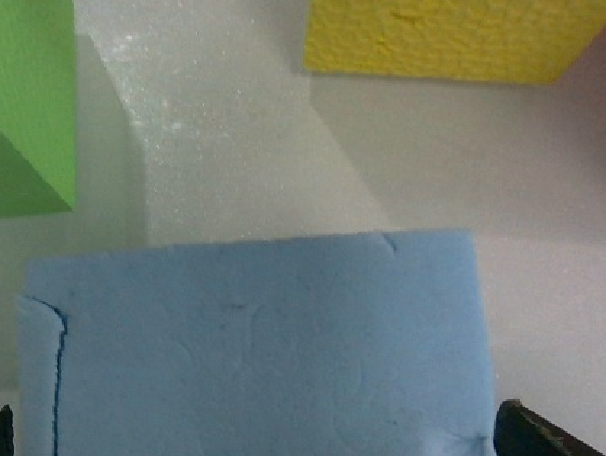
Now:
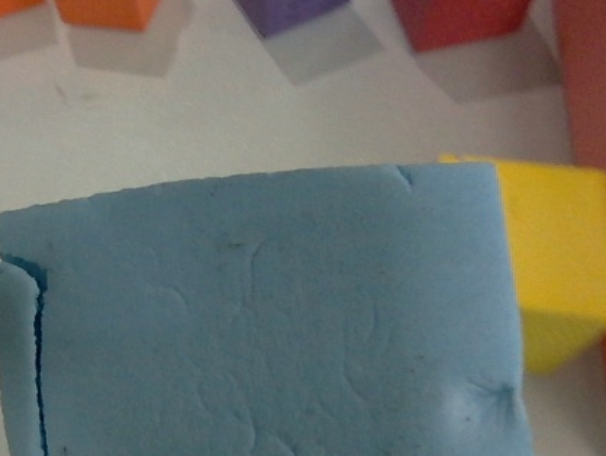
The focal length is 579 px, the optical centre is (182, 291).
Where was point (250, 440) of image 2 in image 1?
moved
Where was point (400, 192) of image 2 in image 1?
moved
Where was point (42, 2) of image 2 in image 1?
out of view
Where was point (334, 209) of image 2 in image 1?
moved
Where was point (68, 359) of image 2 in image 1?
moved
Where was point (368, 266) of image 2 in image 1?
moved
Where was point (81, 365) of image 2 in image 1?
moved
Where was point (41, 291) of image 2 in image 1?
moved
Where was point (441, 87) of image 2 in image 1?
out of view
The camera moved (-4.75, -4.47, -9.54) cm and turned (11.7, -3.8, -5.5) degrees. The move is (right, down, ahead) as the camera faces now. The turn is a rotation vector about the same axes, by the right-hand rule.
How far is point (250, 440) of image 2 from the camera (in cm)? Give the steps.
Match in image 1: it moved, so can't triangulate
Depth by eye ≈ 6.2 cm
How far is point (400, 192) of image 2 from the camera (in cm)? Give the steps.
Match in image 1: it moved, so can't triangulate
Depth by eye ≈ 6.4 cm
